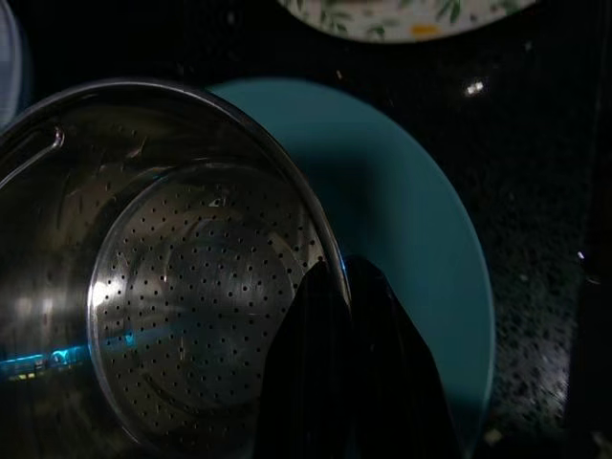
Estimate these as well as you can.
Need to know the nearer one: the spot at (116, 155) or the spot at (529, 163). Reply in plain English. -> Looks like the spot at (116, 155).
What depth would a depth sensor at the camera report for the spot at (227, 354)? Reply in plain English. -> The spot at (227, 354) sits about 14.5 centimetres away.
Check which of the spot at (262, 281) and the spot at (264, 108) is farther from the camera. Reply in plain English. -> Probably the spot at (264, 108).
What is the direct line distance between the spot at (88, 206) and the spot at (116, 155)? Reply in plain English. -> The distance is about 2.6 centimetres.
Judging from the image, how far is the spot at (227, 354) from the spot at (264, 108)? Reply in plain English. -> ~10.4 centimetres
